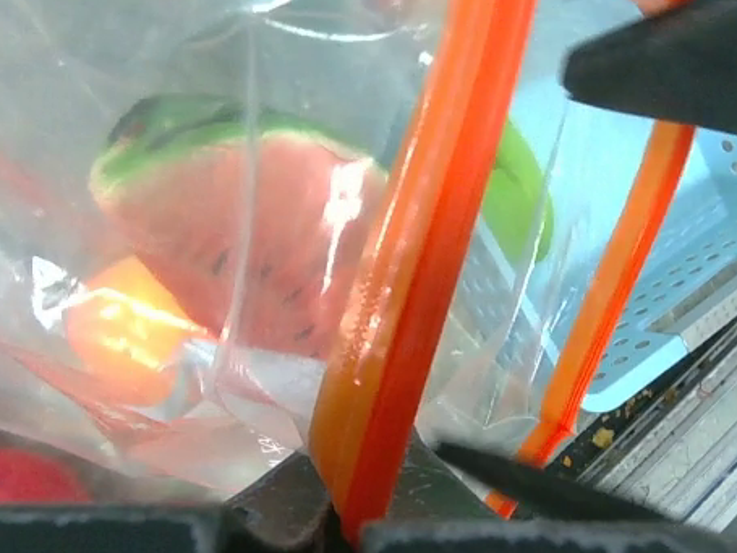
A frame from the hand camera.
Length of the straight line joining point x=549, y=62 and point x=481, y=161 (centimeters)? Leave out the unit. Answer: 31.9
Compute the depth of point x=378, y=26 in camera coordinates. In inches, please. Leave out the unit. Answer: 13.5
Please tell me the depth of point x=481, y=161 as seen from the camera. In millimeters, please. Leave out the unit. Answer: 82
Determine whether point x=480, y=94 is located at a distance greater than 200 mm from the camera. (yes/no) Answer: No
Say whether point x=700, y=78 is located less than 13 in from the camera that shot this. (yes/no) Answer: Yes
